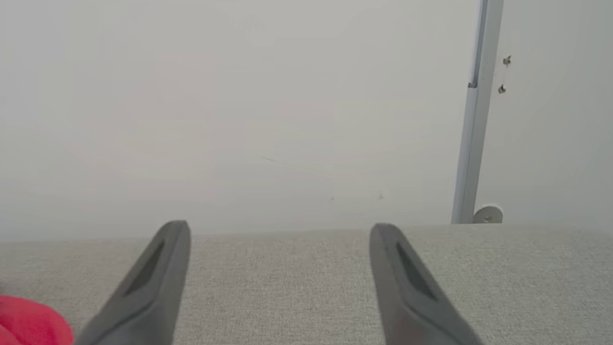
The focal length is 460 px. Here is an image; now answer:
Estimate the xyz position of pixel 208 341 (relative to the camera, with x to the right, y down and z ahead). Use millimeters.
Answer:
(-67, 117, 305)

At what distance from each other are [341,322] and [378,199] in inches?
12.69

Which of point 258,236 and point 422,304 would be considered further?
point 258,236

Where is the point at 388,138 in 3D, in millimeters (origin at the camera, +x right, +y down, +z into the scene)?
(106, -44, 599)

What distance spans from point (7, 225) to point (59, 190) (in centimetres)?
10.0

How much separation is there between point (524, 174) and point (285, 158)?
1.164 feet

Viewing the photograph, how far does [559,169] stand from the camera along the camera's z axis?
67.9 cm

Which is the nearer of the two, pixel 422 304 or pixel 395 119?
pixel 422 304

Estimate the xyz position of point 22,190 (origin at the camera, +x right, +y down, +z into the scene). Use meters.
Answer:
(-0.386, 0.025, 0.591)

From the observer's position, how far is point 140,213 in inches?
24.23

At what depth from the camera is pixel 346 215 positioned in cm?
63.4

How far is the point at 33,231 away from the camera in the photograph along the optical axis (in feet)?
2.01

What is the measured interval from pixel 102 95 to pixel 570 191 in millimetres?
671

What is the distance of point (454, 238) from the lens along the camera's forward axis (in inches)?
17.37

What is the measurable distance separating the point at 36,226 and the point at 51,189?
0.07 meters

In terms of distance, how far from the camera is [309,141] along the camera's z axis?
59.4 centimetres

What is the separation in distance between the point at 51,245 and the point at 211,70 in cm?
27.0

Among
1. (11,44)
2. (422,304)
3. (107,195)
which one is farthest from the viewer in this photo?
(107,195)

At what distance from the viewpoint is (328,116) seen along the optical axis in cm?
58.4

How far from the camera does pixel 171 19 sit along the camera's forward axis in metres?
0.53

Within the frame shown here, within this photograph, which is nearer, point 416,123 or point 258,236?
point 258,236

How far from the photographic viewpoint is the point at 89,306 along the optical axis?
13.43 inches

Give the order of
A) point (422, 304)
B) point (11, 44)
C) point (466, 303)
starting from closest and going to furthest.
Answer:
point (422, 304) < point (466, 303) < point (11, 44)
